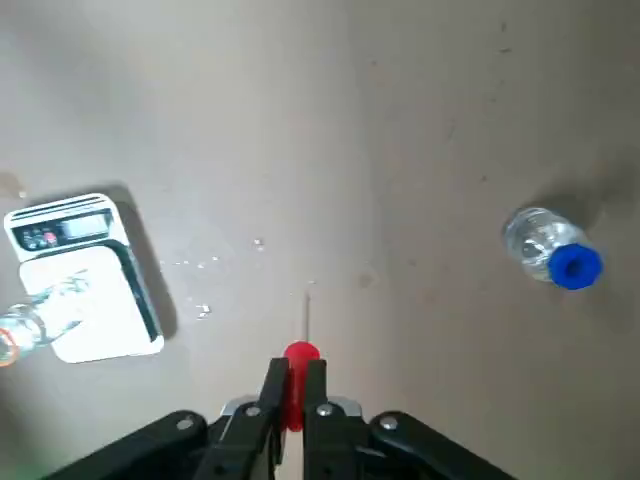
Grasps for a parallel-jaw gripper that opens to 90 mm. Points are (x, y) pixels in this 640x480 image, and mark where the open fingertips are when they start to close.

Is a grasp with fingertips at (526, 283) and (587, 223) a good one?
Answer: Yes

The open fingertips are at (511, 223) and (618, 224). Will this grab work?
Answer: No

